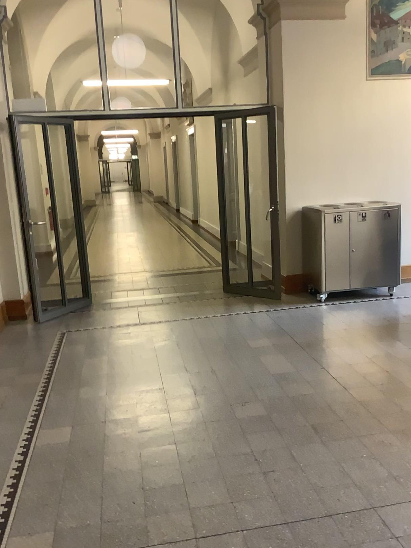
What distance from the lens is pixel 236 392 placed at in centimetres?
369

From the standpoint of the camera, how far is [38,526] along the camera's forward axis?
2.42 m

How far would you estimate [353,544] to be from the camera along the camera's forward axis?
2.19m

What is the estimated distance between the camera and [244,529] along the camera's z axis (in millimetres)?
2316

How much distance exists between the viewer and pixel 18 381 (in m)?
4.07

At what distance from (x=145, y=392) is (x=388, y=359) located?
1.84 m

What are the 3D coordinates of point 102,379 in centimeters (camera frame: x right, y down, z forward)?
(-77, 78, 401)

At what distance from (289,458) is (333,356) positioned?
150 centimetres

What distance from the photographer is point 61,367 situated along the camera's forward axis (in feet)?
14.1

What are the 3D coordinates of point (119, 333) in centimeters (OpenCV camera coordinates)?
(-79, 55, 500)

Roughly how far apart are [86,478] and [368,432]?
1.55 metres

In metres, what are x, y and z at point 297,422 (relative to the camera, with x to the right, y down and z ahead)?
(0.55, 0.88, 3.20)

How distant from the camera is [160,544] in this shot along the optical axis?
2.26 meters

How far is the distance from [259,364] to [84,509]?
76.3 inches

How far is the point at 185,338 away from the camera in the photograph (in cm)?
478

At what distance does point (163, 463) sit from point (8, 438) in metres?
1.02

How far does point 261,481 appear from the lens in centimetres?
264
